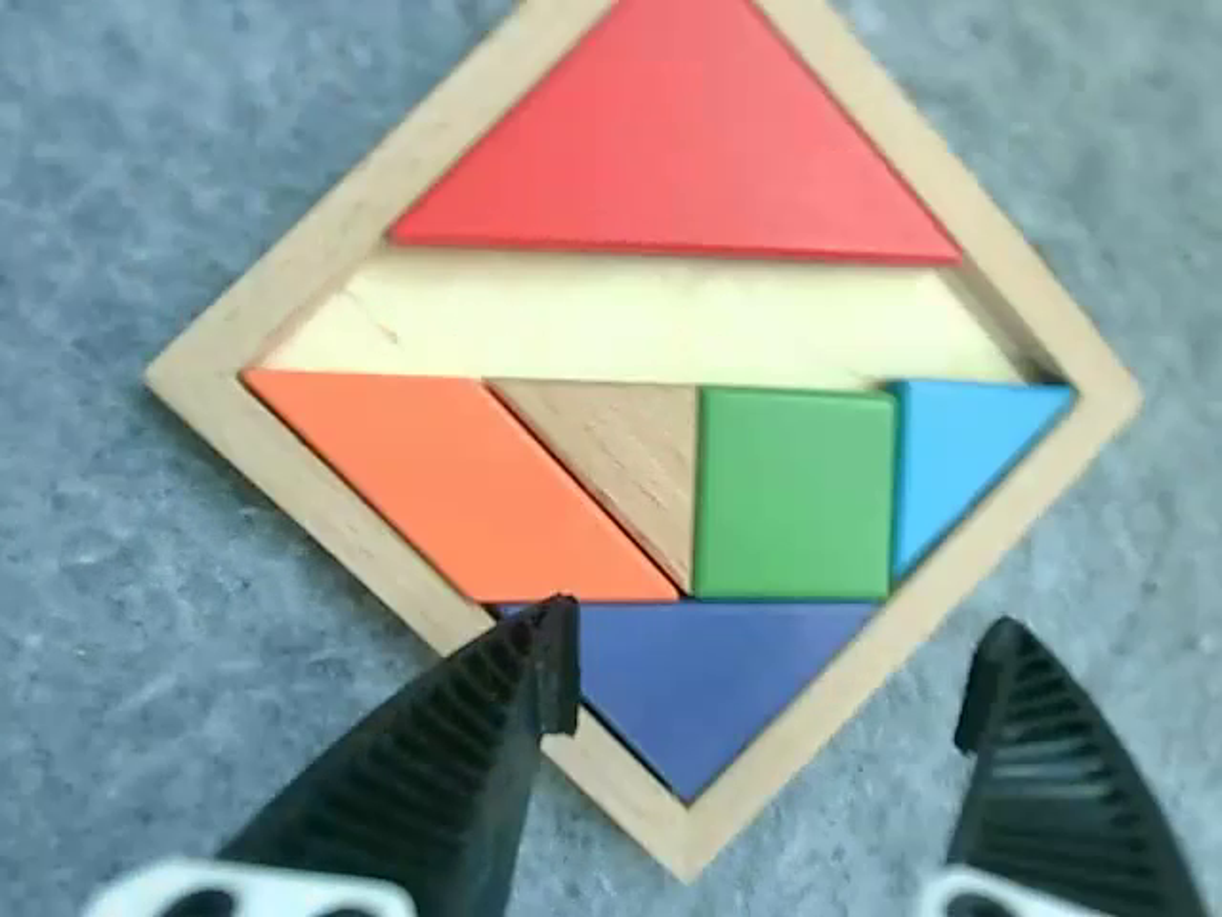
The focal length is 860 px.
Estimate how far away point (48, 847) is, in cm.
14.1
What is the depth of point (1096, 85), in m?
0.170
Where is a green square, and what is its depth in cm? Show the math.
Location: (795, 478)
Edge pixels: (792, 597), (797, 392)
Apparent size = √((797 − 792)² + (597 − 392)²) = 205 px
Physical size ≈ 3.7 cm
Distance from the camera = focal length × physical size / apparent size = 860 × 3.7 / 205 = 15.5 cm
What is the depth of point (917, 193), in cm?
15.8
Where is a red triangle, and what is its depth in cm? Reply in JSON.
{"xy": [680, 134], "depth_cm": 14.8}
